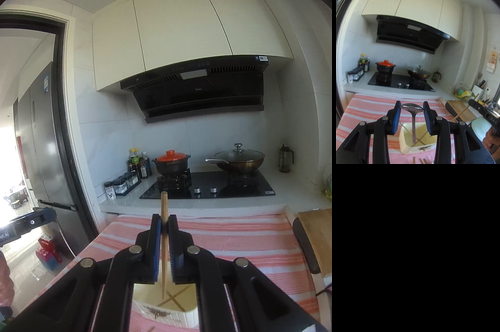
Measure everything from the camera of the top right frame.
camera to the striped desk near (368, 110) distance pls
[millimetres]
Close to 434 millimetres.
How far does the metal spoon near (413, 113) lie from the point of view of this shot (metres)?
Depth: 0.113 metres.
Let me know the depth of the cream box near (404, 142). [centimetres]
About 22.6 centimetres.
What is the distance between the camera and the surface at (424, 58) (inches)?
Looks like 48.1 inches.
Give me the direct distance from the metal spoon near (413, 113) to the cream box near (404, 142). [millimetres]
Roughly 216 millimetres.
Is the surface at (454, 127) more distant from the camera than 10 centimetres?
no
